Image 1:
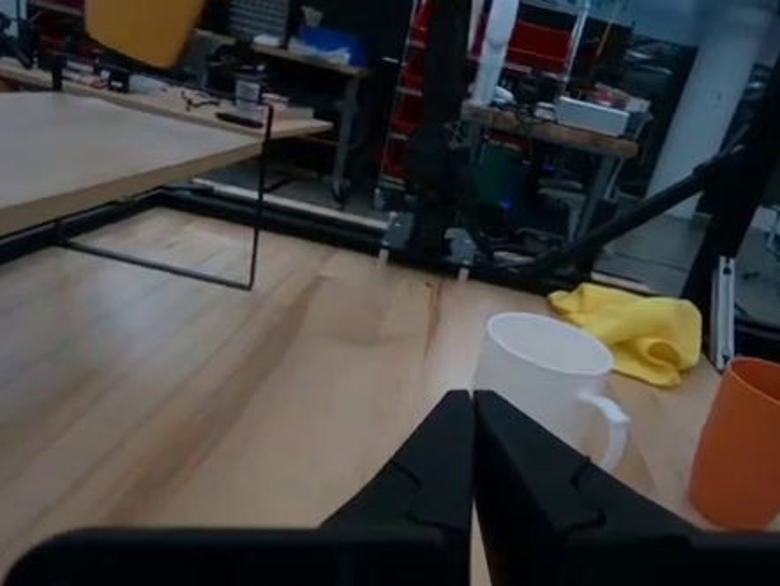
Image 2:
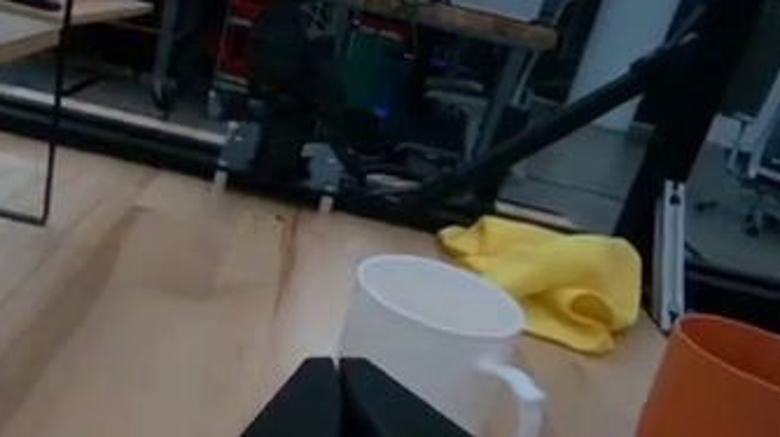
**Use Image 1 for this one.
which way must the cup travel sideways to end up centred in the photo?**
left

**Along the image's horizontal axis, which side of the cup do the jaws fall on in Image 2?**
left

